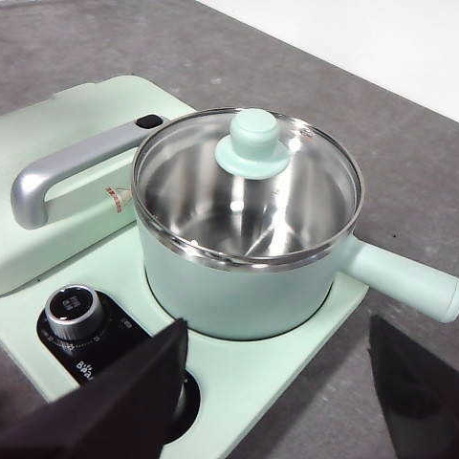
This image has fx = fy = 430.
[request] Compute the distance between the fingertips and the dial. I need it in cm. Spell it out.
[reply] twenty-one centimetres
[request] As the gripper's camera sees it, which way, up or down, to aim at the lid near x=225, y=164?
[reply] up
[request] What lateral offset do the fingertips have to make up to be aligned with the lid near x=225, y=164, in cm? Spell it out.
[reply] left three centimetres
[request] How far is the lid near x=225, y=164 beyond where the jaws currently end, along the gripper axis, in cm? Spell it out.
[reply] seventeen centimetres
